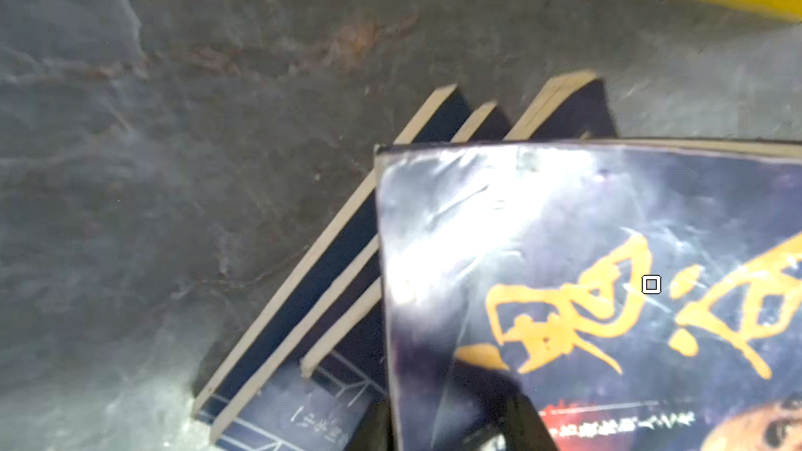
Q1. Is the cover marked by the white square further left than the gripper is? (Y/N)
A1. N.

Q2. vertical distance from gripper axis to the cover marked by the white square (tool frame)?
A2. Up: 3.5 centimetres.

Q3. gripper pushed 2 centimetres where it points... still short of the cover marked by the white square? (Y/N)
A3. N.

